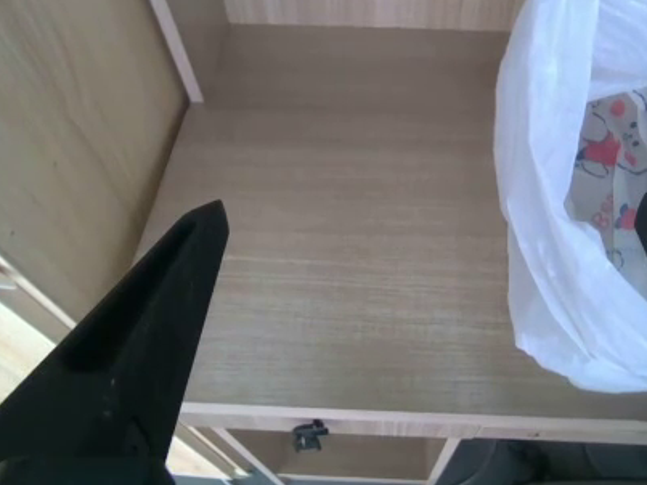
Question: Estimate the distance from the camera to the spot at pixel (x=0, y=389).
Answer: 58.4 cm

Question: Estimate how far from the lens the spot at pixel (x=129, y=12) is.
Answer: 47.7 cm

Question: I want the depth gap: how far behind the spot at pixel (x=7, y=158) is the spot at pixel (x=317, y=259)?
Answer: 11.1 cm

Question: How far back from the lens is the spot at pixel (x=119, y=44)?
Answer: 46.9 cm

